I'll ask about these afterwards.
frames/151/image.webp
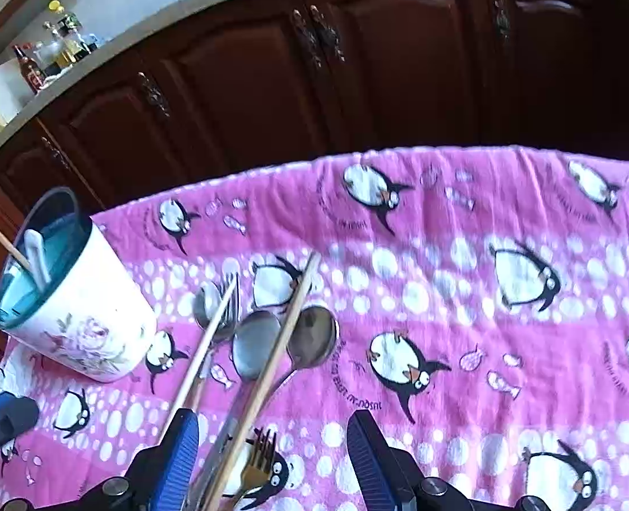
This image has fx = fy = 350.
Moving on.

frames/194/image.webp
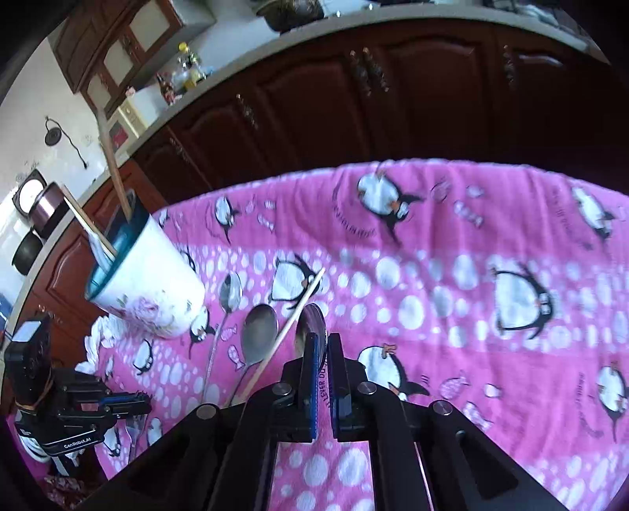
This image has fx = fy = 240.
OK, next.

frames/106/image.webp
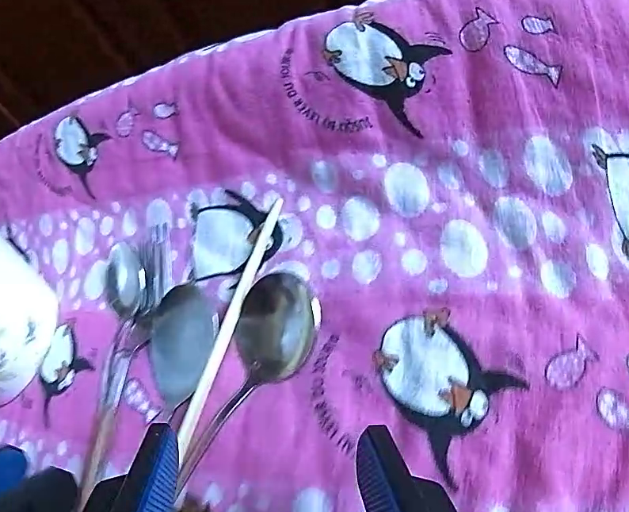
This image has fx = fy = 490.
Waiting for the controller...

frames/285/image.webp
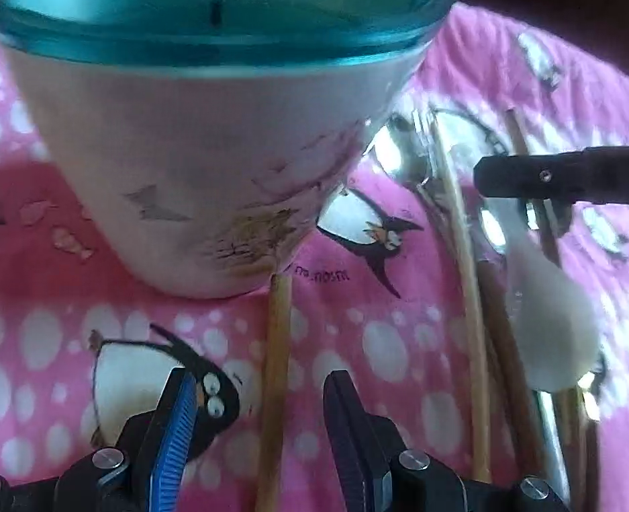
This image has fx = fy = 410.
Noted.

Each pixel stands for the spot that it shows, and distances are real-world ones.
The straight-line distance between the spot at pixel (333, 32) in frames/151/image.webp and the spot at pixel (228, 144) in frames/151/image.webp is 40 cm.
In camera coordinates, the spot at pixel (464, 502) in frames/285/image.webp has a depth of 6 cm.
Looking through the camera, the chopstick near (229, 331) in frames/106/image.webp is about 19 cm away.
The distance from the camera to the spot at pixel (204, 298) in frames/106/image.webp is 20 cm.
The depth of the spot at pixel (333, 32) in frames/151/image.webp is 67 cm.
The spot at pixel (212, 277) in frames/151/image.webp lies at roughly 31 cm from the camera.
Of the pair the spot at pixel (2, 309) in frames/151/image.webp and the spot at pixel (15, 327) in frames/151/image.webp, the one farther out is the spot at pixel (2, 309) in frames/151/image.webp.
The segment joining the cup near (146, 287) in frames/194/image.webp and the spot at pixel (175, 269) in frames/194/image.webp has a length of 4 cm.
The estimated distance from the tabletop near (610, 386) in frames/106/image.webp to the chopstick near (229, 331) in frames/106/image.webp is 14 cm.
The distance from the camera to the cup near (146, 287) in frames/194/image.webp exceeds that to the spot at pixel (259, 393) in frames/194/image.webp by 11 cm.
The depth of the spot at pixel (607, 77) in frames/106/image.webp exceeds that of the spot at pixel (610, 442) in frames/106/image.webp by 4 cm.
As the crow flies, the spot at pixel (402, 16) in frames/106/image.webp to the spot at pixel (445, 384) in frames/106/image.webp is 16 cm.
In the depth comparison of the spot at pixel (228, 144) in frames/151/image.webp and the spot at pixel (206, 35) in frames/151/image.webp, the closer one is the spot at pixel (206, 35) in frames/151/image.webp.
